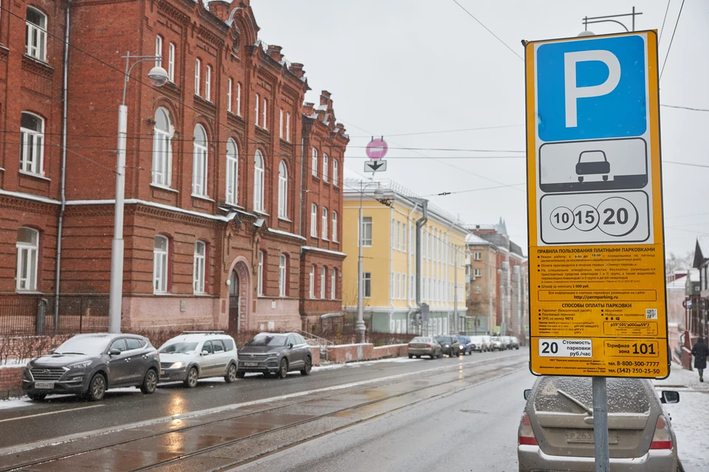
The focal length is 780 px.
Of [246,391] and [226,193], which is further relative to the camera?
[226,193]

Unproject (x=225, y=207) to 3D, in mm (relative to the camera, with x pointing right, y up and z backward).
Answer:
(-6225, 1373, -37500)

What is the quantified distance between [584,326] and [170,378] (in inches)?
765

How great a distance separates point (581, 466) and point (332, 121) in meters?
47.6

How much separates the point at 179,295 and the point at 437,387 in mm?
13807

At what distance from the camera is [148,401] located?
1827cm

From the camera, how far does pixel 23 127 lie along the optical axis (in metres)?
28.9

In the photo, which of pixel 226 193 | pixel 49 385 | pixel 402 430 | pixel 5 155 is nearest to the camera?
pixel 402 430

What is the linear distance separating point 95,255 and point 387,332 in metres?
28.6

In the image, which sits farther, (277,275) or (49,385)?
(277,275)

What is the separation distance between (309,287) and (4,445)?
39.8 metres

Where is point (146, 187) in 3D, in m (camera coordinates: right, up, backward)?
(-8.36, 1.95, -31.22)

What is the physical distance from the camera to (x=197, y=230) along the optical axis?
35125 mm

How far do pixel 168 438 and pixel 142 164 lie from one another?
20.4 meters

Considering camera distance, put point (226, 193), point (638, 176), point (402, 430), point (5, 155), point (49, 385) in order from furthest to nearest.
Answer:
point (226, 193) → point (5, 155) → point (49, 385) → point (402, 430) → point (638, 176)

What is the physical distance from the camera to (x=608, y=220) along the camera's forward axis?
420 centimetres

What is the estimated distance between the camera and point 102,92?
30.9 metres

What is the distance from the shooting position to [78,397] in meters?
18.8

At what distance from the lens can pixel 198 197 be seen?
35250 millimetres

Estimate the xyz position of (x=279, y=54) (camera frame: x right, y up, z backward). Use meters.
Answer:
(-4.29, 10.38, -44.44)

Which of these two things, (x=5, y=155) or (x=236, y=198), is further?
(x=236, y=198)

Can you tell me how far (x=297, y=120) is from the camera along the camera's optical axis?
47.5 m

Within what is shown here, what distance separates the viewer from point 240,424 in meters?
14.1
